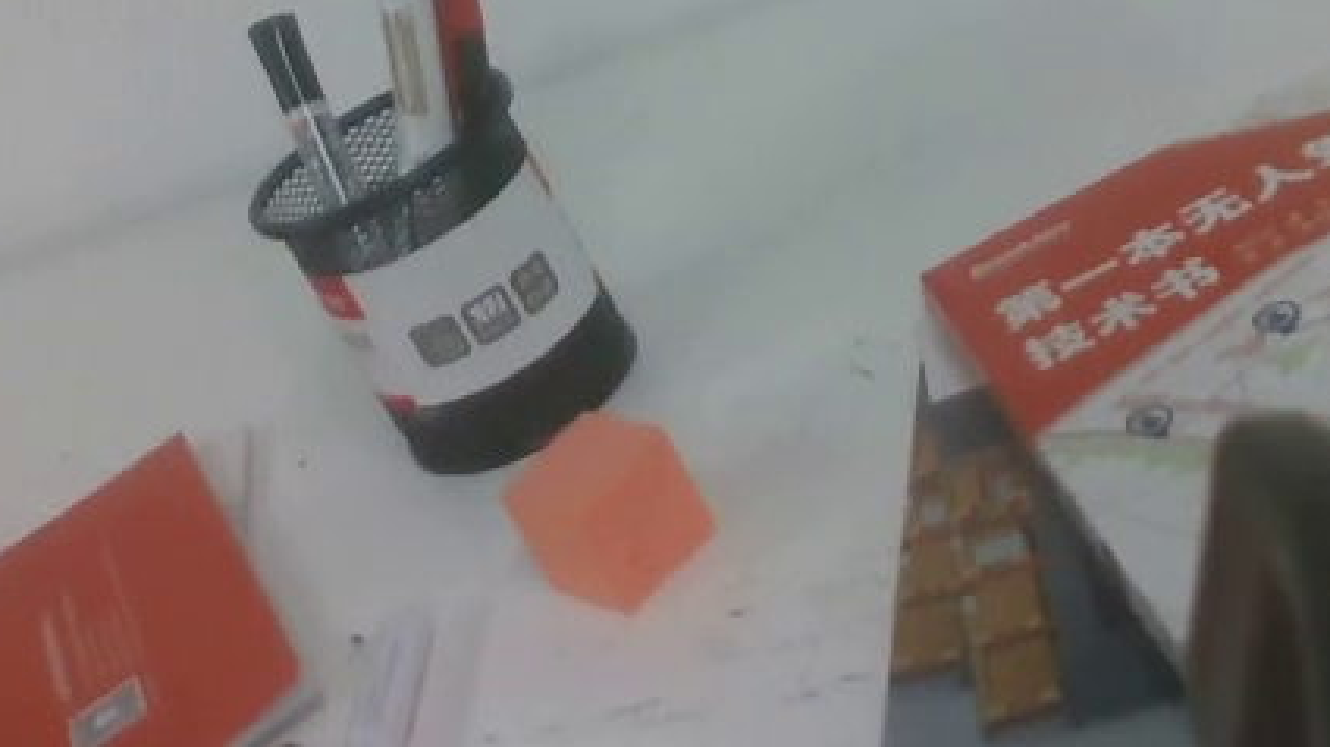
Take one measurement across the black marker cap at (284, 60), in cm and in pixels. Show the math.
True span ≈ 2.7 cm
Endpoints: (269, 20), (301, 102)
Span in pixels = sqrt((301 - 269)^2 + (102 - 20)^2) = 88 px
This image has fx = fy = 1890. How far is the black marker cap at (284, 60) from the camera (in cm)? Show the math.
Distance from the camera = focal length * true span / span in pixels = 1890 * 2.7 / 88 = 58.0 cm
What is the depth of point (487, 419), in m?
0.569
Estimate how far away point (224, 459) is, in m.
0.678
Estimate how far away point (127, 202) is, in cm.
96.0
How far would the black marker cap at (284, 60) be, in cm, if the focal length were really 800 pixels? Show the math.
Distance from the camera = focal length * true span / span in pixels = 800 * 2.7 / 88 = 24.5 cm
